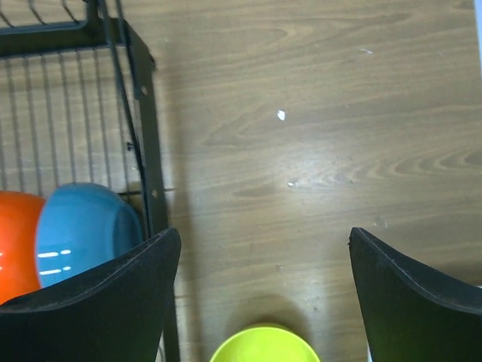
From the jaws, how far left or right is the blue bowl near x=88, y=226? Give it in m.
0.138 meters left
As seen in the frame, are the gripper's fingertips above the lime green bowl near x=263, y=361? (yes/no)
yes
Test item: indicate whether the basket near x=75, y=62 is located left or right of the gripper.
left
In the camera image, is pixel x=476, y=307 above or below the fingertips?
below
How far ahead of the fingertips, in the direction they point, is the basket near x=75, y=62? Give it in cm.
about 25.9 centimeters
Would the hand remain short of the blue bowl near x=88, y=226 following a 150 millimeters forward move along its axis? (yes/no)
no
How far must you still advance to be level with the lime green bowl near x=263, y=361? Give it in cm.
about 1.1 centimeters
